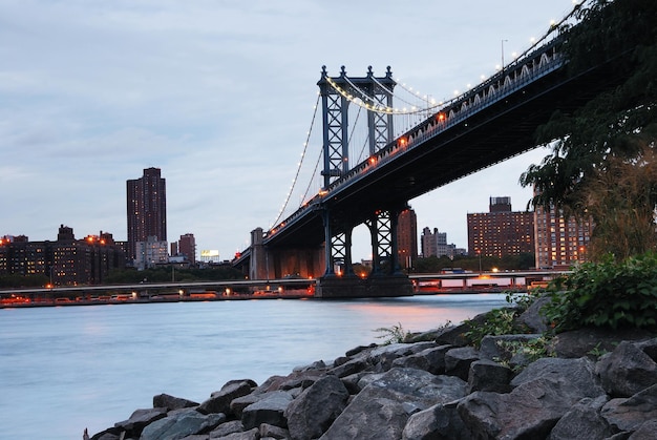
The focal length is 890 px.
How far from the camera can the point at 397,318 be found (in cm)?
4328

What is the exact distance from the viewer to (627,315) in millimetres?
7527

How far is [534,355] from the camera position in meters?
7.79

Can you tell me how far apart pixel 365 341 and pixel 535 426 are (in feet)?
72.0

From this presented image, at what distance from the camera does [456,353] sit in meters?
8.51

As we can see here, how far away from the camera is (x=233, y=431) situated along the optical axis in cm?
924

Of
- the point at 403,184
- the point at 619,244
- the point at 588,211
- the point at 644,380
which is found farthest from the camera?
the point at 403,184

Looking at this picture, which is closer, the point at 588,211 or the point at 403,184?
the point at 588,211

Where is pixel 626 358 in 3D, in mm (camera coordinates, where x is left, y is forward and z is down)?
(-2193, 6531, 1021)

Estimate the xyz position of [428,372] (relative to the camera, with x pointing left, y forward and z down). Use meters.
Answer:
(-0.95, 8.41, 1.44)

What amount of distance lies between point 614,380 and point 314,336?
26.9 m

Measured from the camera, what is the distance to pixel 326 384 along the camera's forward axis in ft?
27.1

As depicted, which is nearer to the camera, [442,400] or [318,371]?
[442,400]

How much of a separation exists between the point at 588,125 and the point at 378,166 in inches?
1405

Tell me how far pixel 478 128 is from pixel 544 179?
22669 mm

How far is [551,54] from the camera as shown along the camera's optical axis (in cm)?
3853

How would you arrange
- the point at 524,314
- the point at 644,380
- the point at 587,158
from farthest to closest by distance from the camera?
the point at 587,158 > the point at 524,314 > the point at 644,380

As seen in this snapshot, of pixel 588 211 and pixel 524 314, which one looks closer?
pixel 524 314

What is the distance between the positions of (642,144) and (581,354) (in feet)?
42.7

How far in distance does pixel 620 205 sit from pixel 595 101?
1575 centimetres

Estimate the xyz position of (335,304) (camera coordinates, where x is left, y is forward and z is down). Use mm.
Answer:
(-559, 72625, 6883)

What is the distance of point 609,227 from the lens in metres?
11.6

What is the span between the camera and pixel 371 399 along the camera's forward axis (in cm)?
746
